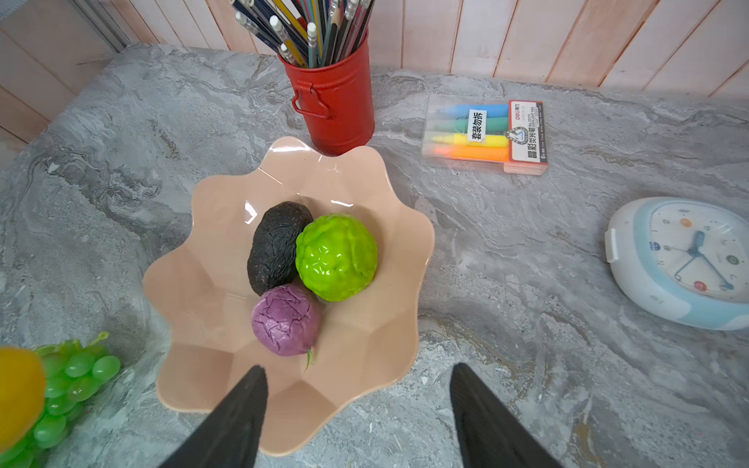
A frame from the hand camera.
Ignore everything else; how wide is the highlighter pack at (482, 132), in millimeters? 134 millimeters
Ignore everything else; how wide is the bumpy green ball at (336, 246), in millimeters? 67 millimeters
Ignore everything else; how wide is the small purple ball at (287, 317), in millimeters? 56 millimeters
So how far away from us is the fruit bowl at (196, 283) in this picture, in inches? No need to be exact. 10 inches
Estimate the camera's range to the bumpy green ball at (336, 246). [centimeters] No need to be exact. 21 centimeters
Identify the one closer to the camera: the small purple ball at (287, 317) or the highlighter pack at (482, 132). the small purple ball
